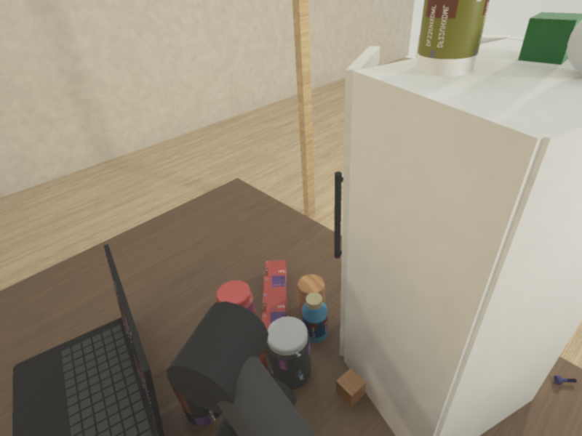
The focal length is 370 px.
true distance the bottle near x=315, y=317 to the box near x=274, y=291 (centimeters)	13.3
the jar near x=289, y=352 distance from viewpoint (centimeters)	57.4
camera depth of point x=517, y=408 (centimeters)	58.1
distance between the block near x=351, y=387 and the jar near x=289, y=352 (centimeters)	12.3
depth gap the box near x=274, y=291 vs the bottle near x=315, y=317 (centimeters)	10.4
